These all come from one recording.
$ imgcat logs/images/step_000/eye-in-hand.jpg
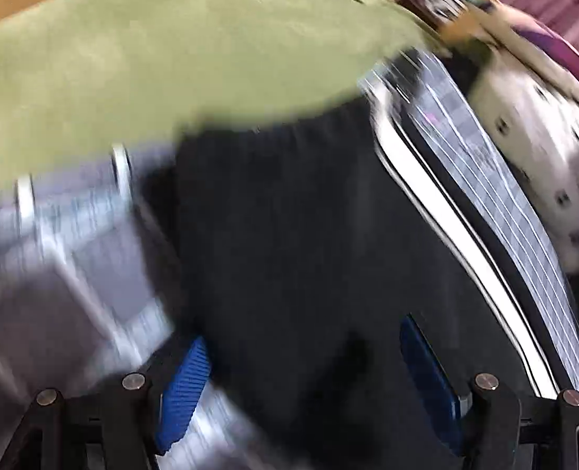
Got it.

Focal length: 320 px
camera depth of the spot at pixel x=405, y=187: 192 millimetres
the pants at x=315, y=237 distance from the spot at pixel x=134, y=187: 78 millimetres
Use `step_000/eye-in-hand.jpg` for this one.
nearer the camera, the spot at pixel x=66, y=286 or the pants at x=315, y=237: the spot at pixel x=66, y=286
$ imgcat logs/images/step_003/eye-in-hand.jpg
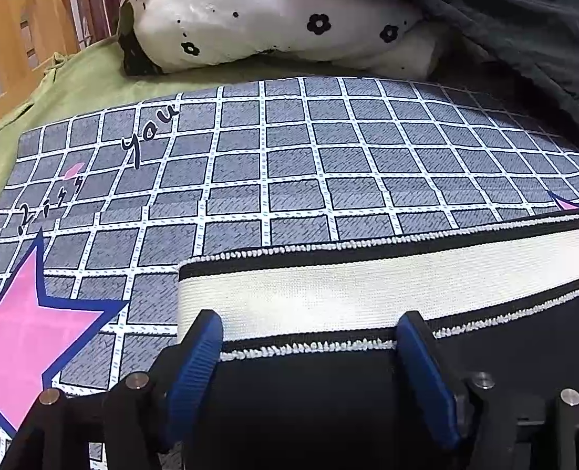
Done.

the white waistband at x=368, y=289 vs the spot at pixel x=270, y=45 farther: the spot at pixel x=270, y=45
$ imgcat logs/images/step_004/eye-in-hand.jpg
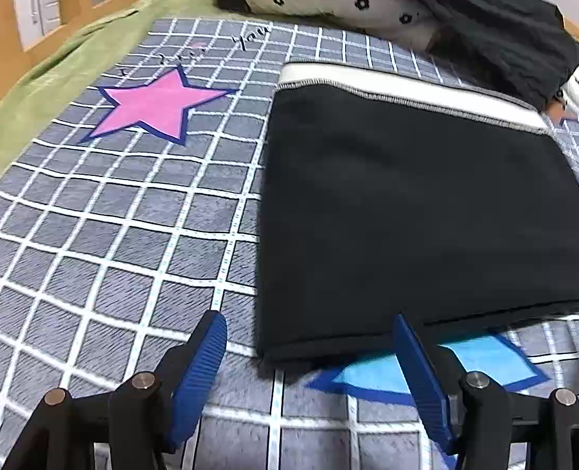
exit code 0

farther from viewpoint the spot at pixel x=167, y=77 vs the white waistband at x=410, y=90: the spot at pixel x=167, y=77
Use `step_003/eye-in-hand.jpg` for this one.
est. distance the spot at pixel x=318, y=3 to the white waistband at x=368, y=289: 330 millimetres
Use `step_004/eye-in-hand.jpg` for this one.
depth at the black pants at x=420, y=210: 205 millimetres
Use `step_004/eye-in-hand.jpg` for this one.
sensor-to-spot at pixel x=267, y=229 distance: 198 millimetres
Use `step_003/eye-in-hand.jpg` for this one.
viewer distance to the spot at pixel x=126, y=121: 282 millimetres
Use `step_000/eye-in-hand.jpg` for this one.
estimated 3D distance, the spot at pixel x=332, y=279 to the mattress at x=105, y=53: 167 millimetres
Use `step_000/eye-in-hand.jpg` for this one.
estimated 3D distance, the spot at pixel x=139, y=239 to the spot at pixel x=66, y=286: 32 millimetres
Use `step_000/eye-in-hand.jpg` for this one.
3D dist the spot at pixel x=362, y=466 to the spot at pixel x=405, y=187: 158 millimetres
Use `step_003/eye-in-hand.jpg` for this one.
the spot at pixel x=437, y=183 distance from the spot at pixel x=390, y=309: 158 millimetres
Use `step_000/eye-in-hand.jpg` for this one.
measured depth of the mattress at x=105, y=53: 134 millimetres
